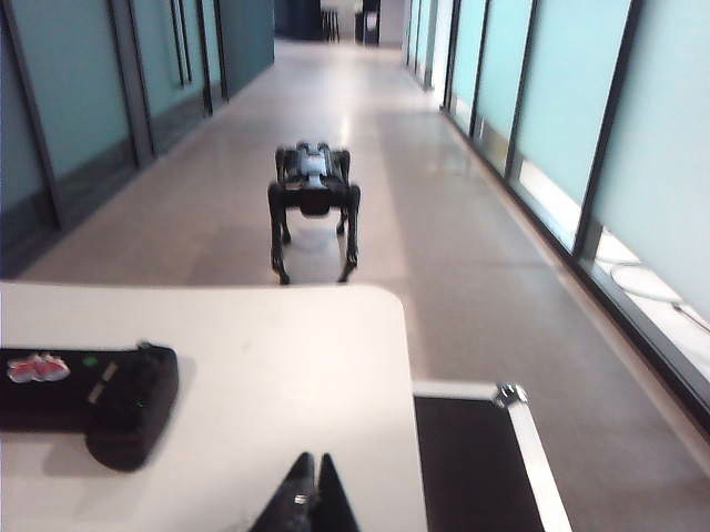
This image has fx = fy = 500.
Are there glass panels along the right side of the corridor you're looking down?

Yes, a row of frosted glass panels runs along the right side.

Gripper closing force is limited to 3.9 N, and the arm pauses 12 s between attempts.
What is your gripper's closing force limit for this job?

3.9 N

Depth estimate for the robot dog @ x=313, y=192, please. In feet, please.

5.6

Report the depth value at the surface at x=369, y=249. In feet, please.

7.5

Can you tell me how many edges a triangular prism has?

A triangular prism has nine edges.

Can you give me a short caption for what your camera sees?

A black four-legged robot stands in a long corridor beyond a white tabletop.

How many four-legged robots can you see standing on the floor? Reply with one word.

One

